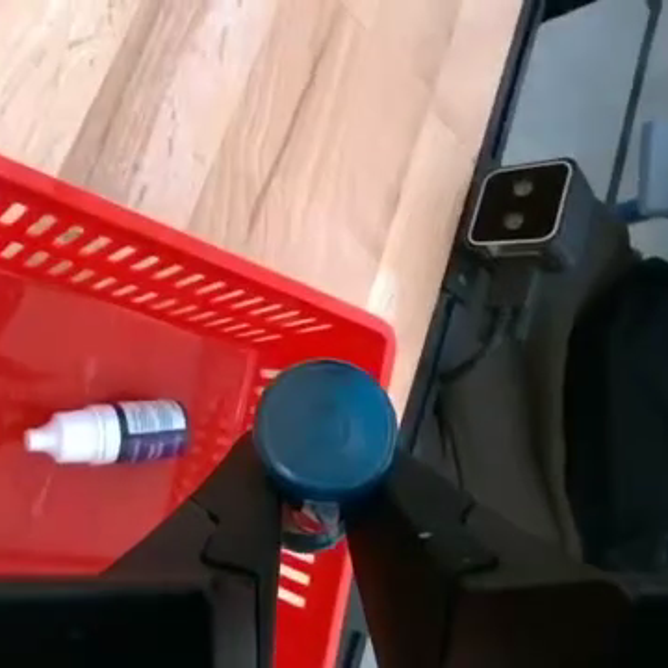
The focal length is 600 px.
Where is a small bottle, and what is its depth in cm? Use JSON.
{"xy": [117, 433], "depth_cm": 17.8}
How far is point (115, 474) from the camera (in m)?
0.197
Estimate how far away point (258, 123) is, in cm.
23.1
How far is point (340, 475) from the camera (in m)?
0.080
